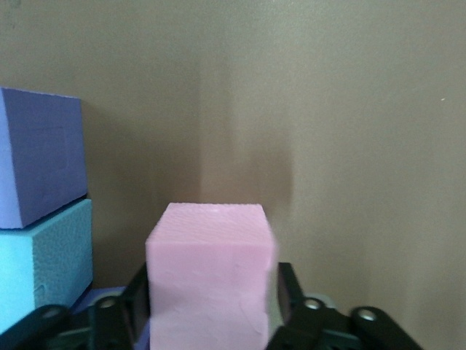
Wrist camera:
the purple block @ (41, 157) distance (gripper tips): 11.4cm
